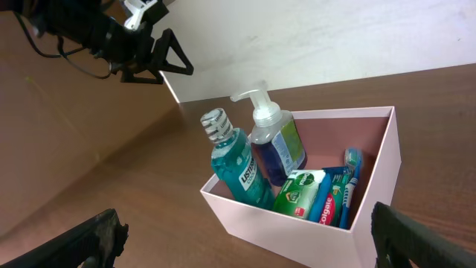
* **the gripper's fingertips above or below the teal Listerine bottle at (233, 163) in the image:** below
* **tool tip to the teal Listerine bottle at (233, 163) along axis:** 7.1 in
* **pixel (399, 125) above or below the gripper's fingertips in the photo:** above
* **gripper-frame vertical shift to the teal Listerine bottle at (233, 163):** 3.3 in down
